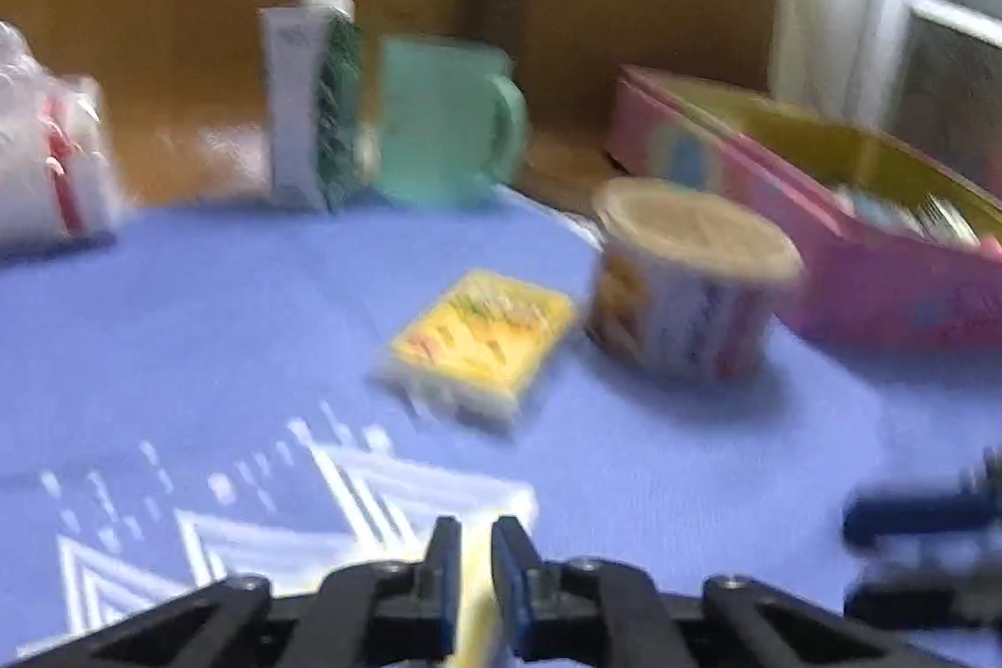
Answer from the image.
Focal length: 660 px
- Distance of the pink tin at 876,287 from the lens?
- 27.7 cm
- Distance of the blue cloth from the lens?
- 20.0 cm
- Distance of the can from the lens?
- 22.8 cm
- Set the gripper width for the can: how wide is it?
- 7.0 cm
